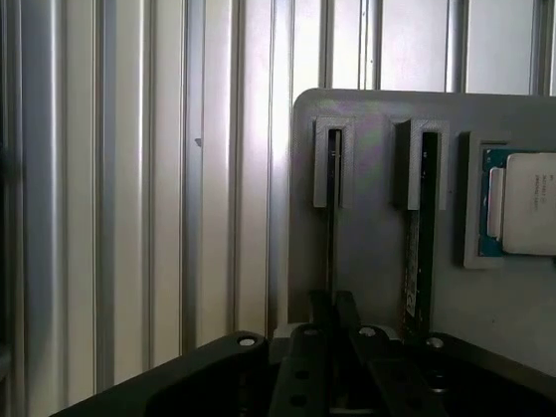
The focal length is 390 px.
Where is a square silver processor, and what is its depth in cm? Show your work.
Position in the image: (544, 201)
Endpoints: (547, 254), (552, 152)
Span in pixels = √((552 - 547)² + (254 - 152)²) = 102 px
True span ≈ 4.2 cm
Depth = focal length · true span / span in pixels = 390 · 4.2 / 102 = 16.1 cm
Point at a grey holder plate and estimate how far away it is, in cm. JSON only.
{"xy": [372, 267], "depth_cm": 17.4}
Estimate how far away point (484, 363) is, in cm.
8.9
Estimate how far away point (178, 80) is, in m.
0.179
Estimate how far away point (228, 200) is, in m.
0.182
